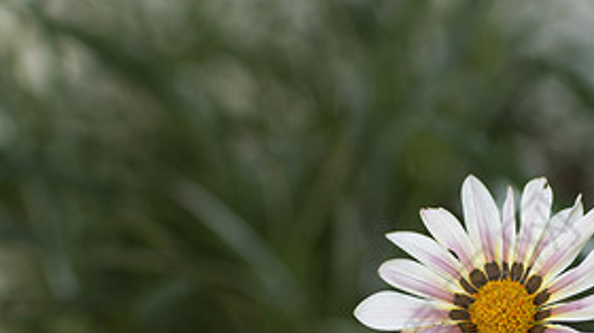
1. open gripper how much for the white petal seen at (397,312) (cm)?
1.0
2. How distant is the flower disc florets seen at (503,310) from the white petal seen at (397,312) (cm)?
3.0
